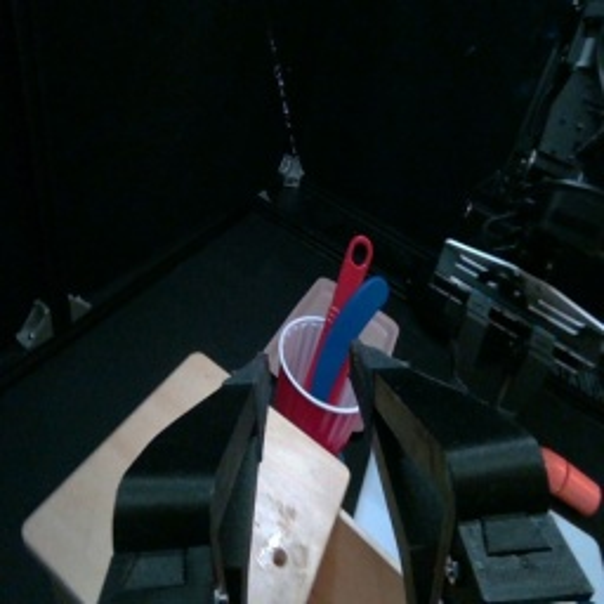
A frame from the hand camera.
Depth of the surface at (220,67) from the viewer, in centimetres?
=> Roughly 57.4cm.
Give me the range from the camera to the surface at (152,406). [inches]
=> 10.5in from the camera.
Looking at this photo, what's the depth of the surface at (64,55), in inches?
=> Approximately 14.4in.
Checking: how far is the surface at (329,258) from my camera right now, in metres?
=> 0.741m or so.
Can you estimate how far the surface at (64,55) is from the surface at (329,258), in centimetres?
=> Looks like 48.8cm.
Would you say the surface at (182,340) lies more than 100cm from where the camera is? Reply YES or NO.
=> NO
